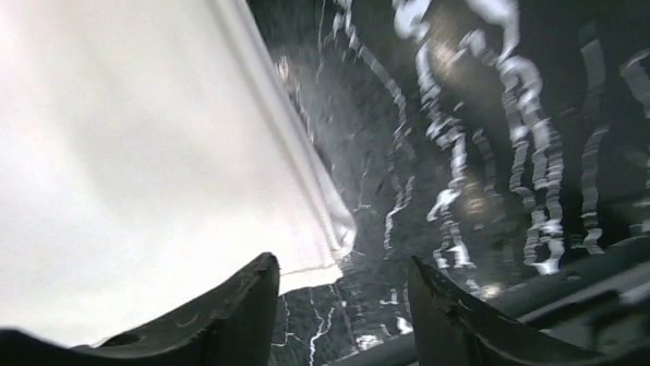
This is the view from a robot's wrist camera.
the cream off-white cloth napkin located at (160,163) L-R distance from jaws:
left by 3.4 in
the cream off-white cloth napkin located at (160,163) ahead of fingertips along the tool axis:
2.3 in
